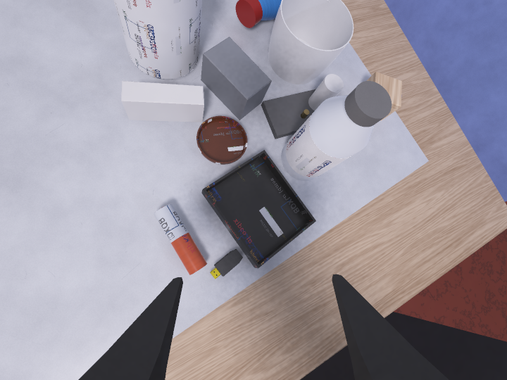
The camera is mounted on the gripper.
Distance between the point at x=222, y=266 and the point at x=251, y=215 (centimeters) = 5.8
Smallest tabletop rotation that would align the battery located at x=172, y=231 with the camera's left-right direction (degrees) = 57
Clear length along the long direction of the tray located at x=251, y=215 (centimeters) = 8.7
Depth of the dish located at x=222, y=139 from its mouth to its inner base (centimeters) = 0.7
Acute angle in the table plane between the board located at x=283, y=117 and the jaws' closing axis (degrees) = 20
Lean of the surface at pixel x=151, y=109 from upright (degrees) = 0
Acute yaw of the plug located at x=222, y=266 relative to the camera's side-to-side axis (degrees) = 39
